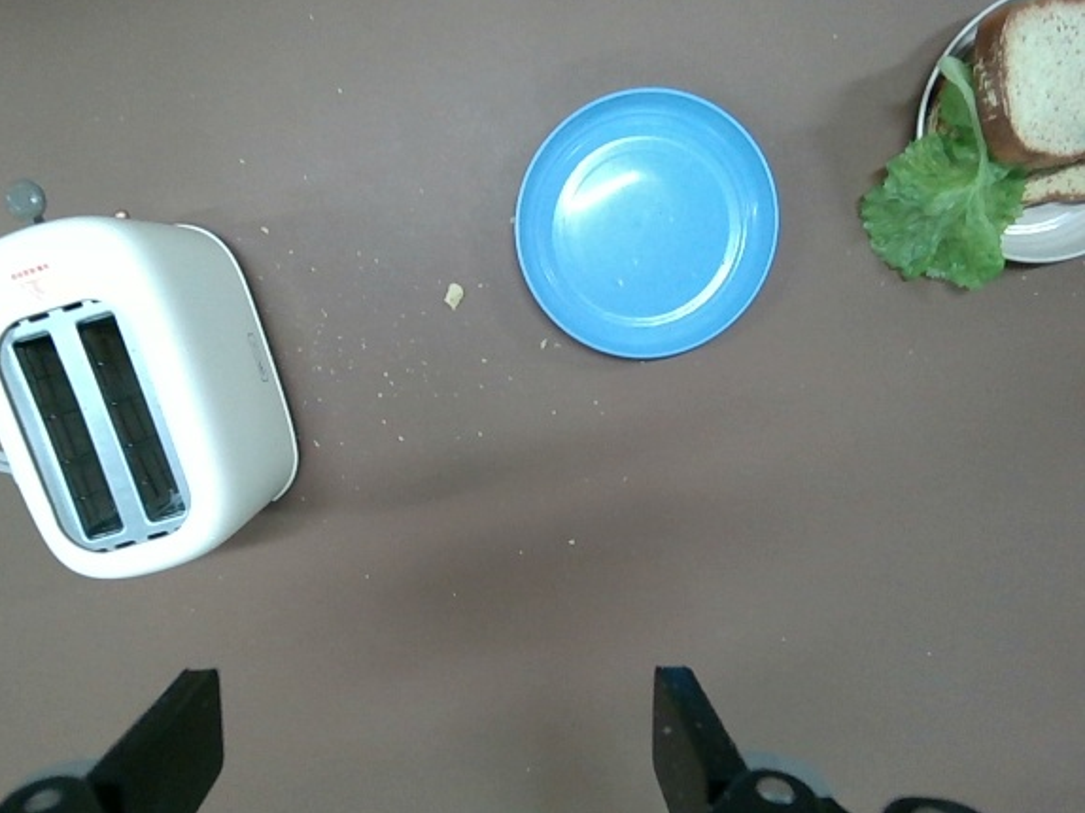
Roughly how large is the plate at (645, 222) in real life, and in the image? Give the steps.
True size ≈ 19.8 cm
Opposite edges: (551, 319), (742, 127)
Apparent size = √((742 − 551)² + (319 − 127)²) = 271 px
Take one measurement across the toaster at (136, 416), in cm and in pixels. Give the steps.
True size ≈ 21.3 cm
Opposite edges: (77, 217), (180, 561)
Apparent size = √((180 − 77)² + (561 − 217)²) = 359 px
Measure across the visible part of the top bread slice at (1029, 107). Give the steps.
True size ≈ 10.8 cm
Opposite edges: (1029, 0), (1029, 167)
Apparent size = 167 − 0 = 167 px
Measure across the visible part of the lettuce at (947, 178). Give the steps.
True size ≈ 9.7 cm
Opposite edges: (904, 153), (1015, 217)
Apparent size = √((1015 − 904)² + (217 − 153)²) = 128 px
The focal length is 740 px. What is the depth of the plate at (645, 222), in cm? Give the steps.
Depth = focal length × true size ÷ apparent size = 740 × 19.8 ÷ 271 = 54.1 cm
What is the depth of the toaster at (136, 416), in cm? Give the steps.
Depth = focal length × true size ÷ apparent size = 740 × 21.3 ÷ 359 = 43.9 cm
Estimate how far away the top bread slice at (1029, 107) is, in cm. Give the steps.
Depth = focal length × true size ÷ apparent size = 740 × 10.8 ÷ 167 = 47.9 cm
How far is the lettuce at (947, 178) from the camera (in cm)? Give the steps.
Depth = focal length × true size ÷ apparent size = 740 × 9.7 ÷ 128 = 56.1 cm
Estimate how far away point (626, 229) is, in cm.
56.5
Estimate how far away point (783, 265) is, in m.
0.58
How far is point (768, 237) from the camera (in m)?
0.55
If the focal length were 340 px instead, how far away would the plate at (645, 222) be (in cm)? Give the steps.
Depth = focal length × true size ÷ apparent size = 340 × 19.8 ÷ 271 = 24.8 cm
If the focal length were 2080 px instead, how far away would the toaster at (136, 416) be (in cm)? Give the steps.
Depth = focal length × true size ÷ apparent size = 2080 × 21.3 ÷ 359 = 123.4 cm
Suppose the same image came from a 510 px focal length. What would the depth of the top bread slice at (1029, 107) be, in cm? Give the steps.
Depth = focal length × true size ÷ apparent size = 510 × 10.8 ÷ 167 = 33.0 cm
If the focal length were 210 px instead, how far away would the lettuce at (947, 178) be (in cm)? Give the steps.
Depth = focal length × true size ÷ apparent size = 210 × 9.7 ÷ 128 = 15.9 cm
